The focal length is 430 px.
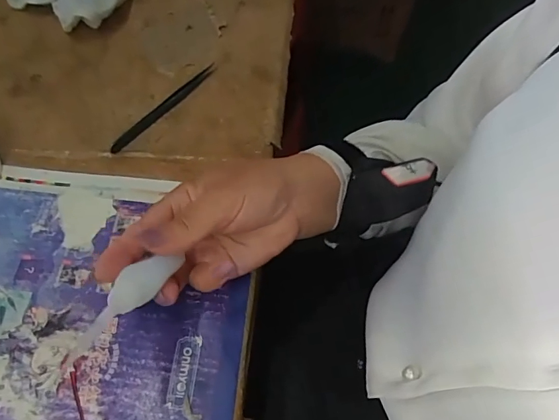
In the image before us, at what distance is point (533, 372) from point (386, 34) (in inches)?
58.55

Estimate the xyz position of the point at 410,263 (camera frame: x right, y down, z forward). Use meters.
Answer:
(0.080, 0.035, 0.278)

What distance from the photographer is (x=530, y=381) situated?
184 mm

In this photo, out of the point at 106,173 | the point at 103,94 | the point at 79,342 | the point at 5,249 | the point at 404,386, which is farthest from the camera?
the point at 103,94

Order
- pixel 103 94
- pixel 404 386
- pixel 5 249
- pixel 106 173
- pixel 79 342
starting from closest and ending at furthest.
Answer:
pixel 404 386 < pixel 79 342 < pixel 5 249 < pixel 106 173 < pixel 103 94

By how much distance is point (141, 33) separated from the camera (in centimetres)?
42.2

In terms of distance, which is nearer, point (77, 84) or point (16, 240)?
point (16, 240)

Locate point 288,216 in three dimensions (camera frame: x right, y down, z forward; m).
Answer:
(0.004, 0.006, 0.284)

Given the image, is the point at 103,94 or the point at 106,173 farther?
the point at 103,94

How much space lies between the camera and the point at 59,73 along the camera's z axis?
389 mm

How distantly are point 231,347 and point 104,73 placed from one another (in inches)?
10.99

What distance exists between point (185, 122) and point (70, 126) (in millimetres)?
99

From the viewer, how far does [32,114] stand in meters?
0.360

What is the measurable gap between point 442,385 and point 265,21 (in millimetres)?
368

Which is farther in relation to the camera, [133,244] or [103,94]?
[103,94]

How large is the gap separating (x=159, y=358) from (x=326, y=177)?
16.6cm

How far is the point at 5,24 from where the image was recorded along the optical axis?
41.2 cm

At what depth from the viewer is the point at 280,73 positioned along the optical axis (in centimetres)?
40.6

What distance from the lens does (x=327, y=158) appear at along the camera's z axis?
311 mm

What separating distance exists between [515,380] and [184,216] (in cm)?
17.9

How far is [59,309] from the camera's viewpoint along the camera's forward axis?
0.274 m

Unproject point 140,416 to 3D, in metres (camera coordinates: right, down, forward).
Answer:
(-0.087, 0.129, 0.245)

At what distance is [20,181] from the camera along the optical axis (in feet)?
1.061
